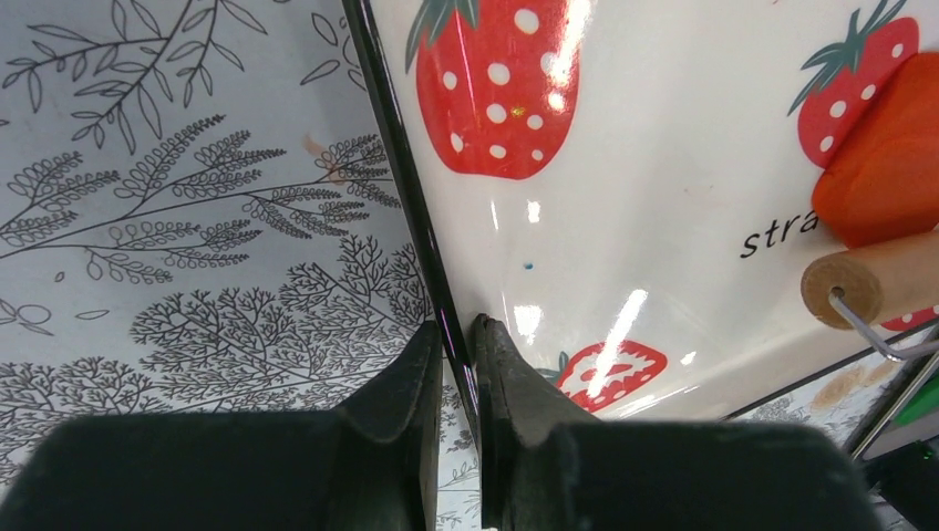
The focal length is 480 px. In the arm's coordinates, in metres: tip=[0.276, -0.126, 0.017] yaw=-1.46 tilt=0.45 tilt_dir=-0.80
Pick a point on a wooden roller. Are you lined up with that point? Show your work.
Wooden roller: at (885, 273)
Going straight down, the gripper lands at: (457, 317)
Gap right in the image: about 0.153 m
Gap up in the image: about 0.001 m
Image right, in the arm's axes = (cos(yaw), sin(yaw)) = (cos(-1.46), sin(-1.46)) = (0.111, -0.994)
Image up, in the arm's axes = (-sin(yaw), cos(yaw)) = (0.994, 0.111)
Move = gap right * image right + gap up * image up = 0.153 * (0.111, -0.994) + 0.001 * (0.994, 0.111) = (0.018, -0.152) m
Goal = tip + move = (0.276, -0.126) + (0.018, -0.152) = (0.294, -0.278) m
Length of the move = sqrt(0.018^2 + (-0.152)^2) = 0.153 m
Lined up (within 0.02 m)? 0.153 >= 0.02, so no
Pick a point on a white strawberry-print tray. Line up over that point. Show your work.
White strawberry-print tray: at (627, 127)
Going straight down, the gripper lands at: (457, 317)
Gap right in the image: about 0.052 m
Gap up in the image: about 0.056 m
Image right, in the arm's axes = (cos(yaw), sin(yaw)) = (cos(-1.46), sin(-1.46)) = (0.111, -0.994)
Image up, in the arm's axes = (-sin(yaw), cos(yaw)) = (0.994, 0.111)
Move = gap right * image right + gap up * image up = 0.052 * (0.111, -0.994) + 0.056 * (0.994, 0.111) = (0.061, -0.045) m
Goal = tip + move = (0.276, -0.126) + (0.061, -0.045) = (0.337, -0.171) m
Length of the move = sqrt(0.061^2 + (-0.045)^2) = 0.076 m
Lined up to begin with (within 0.02 m)? 0.076 >= 0.02, so no
